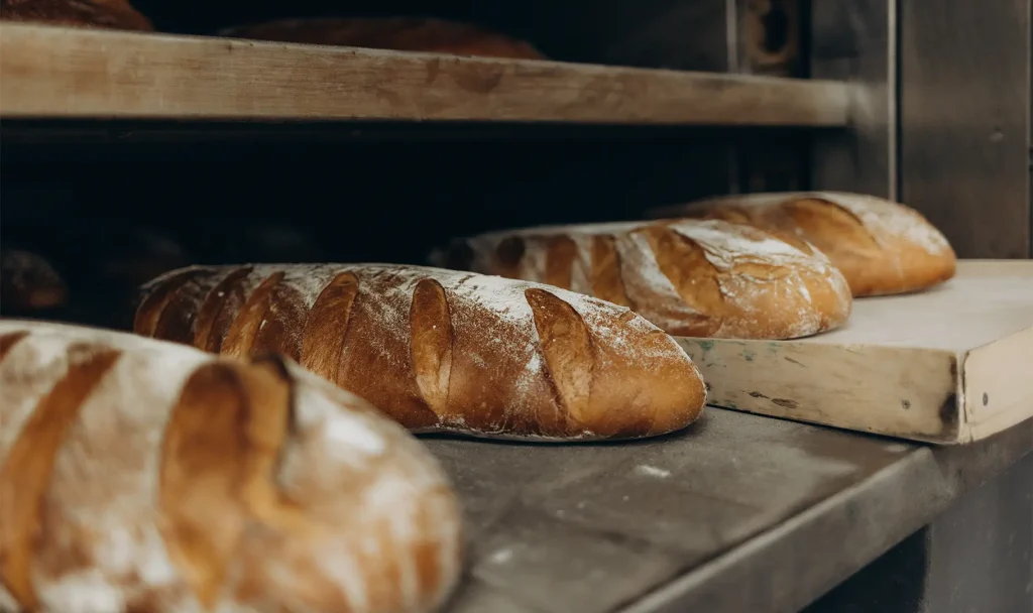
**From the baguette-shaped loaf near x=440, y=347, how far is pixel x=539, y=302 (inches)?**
The distance is about 2.2 in.

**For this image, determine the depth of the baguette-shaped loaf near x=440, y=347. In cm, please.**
It's about 64.3 cm away.

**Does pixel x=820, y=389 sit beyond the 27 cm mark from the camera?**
Yep.

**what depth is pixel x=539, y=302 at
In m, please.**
Estimated at 0.651 m.

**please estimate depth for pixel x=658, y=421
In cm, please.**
Roughly 62.8 cm from the viewpoint.

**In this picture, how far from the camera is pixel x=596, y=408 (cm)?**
61.9 cm.

